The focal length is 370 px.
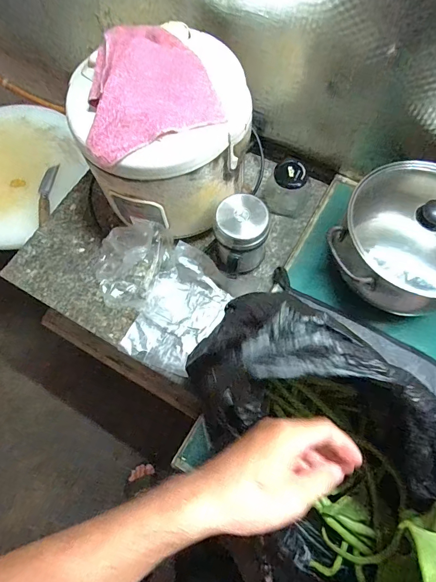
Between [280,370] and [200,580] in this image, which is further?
[200,580]

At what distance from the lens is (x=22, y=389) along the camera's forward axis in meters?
1.392

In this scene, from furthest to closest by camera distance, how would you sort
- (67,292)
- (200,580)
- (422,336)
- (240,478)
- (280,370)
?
(67,292)
(422,336)
(200,580)
(240,478)
(280,370)

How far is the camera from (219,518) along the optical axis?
0.865 ft

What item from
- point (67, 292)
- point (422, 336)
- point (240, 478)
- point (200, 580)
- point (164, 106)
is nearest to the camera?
point (240, 478)

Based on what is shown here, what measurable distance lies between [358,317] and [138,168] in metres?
0.411

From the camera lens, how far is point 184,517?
0.261m

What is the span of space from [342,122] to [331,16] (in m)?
0.170

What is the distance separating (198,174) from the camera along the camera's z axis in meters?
0.515

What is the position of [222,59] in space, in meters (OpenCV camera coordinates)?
(0.006, -0.335, 0.530)

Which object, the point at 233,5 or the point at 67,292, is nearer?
the point at 233,5

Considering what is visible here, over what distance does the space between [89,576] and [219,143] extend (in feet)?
1.551

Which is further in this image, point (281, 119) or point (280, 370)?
point (281, 119)

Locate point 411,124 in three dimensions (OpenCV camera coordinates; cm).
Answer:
(30.2, -25.9, 57.0)

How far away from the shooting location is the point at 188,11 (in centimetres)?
59.8

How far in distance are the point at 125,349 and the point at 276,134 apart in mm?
511

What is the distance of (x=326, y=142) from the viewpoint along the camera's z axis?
683 millimetres

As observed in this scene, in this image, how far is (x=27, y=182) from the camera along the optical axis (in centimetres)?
84.4

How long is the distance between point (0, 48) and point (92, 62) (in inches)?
31.09

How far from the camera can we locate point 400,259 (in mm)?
633

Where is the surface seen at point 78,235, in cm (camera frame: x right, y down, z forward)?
(-26.8, -10.6, 70.2)

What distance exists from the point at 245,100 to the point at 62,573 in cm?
54.8

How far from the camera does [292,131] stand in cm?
70.9
